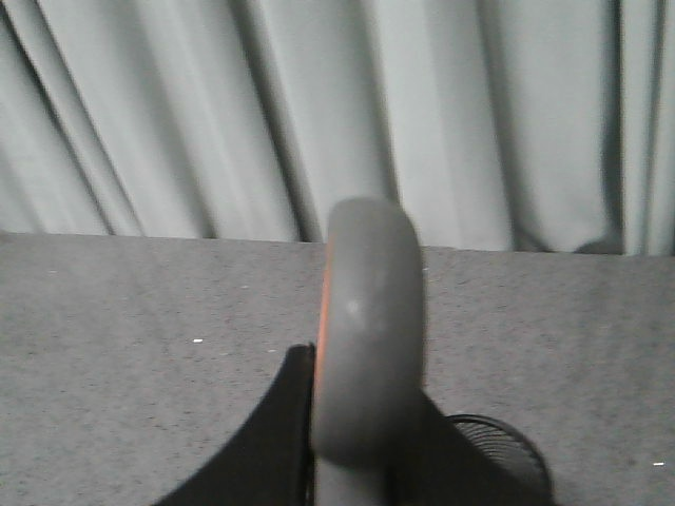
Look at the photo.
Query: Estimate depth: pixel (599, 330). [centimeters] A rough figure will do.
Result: The depth is 48 cm.
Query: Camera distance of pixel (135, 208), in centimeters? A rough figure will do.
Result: I'd say 78 cm.
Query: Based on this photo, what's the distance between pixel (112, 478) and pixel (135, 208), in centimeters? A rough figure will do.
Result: Roughly 43 cm in a straight line.
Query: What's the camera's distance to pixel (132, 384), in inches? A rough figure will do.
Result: Its depth is about 21 in.
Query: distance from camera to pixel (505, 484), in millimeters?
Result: 63 mm or so.
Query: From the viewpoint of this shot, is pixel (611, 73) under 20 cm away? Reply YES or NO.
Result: NO
